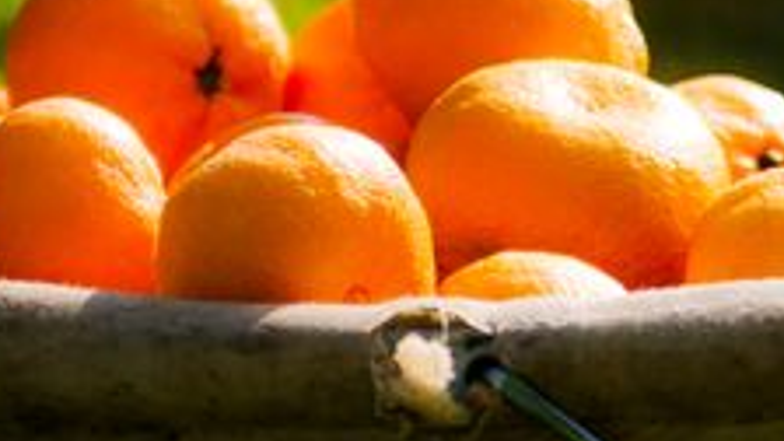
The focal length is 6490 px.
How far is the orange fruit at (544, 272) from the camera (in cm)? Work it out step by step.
Endpoints: (439, 286), (625, 286)
Physical size: about 4.2 cm
Size in the image = 625 - 439 = 186 px
Depth = focal length * physical size / size in the image = 6490 * 4.2 / 186 = 146.5 cm
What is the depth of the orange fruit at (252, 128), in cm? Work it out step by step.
Endpoints: (173, 179), (325, 119)
Physical size: about 3.9 cm
Size in the image = sqrt((325 - 173)^2 + (179 - 119)^2) = 163 px
Depth = focal length * physical size / size in the image = 6490 * 3.9 / 163 = 155.3 cm
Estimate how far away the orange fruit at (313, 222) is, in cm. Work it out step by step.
Endpoints: (160, 228), (431, 228)
Physical size: about 6.1 cm
Size in the image = 431 - 160 = 271 px
Depth = focal length * physical size / size in the image = 6490 * 6.1 / 271 = 146.1 cm
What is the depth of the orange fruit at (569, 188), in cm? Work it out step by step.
Endpoints: (405, 171), (733, 171)
Physical size: about 7.6 cm
Size in the image = 733 - 405 = 328 px
Depth = focal length * physical size / size in the image = 6490 * 7.6 / 328 = 150.4 cm
